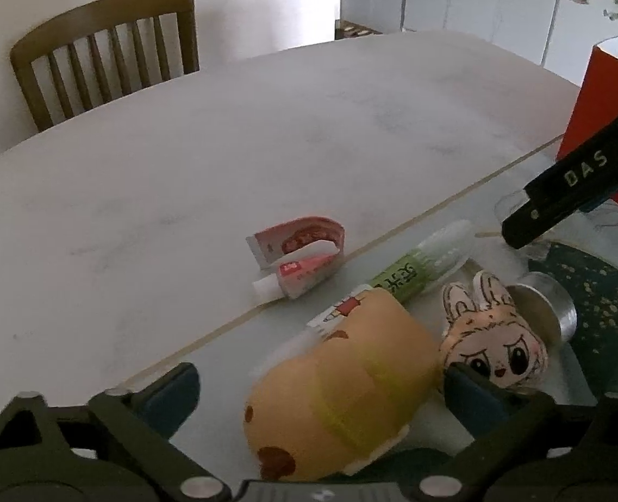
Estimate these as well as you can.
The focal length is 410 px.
- Determine the distance from the small bunny-face charm seen at column 495, row 343 to the translucent cap seen at column 450, row 243. I need it in mm. Use a full sentence.
- The actual distance between the small bunny-face charm seen at column 495, row 343 and the translucent cap seen at column 450, row 243 is close to 69 mm.
- the depth at the brown wooden slat-back chair seen at column 109, row 50? I need it in mm. Use a full sentence.
- The camera depth at the brown wooden slat-back chair seen at column 109, row 50 is 816 mm.
- Distance of the surface at column 25, row 5 from the lens? I need it in mm. Use a full sentence.
- The surface at column 25, row 5 is at a depth of 596 mm.
- Estimate the camera's range to the small bunny-face charm seen at column 495, row 343. I need it in mm. Use a full sentence.
- In camera coordinates, the small bunny-face charm seen at column 495, row 343 has a depth of 149 mm.
- Compare the translucent cap seen at column 450, row 243 with the silver metal round tin seen at column 547, row 308: which one is closer to the camera? Use a full sentence.
- Measured from the camera, the closer of the translucent cap seen at column 450, row 243 and the silver metal round tin seen at column 547, row 308 is the silver metal round tin.
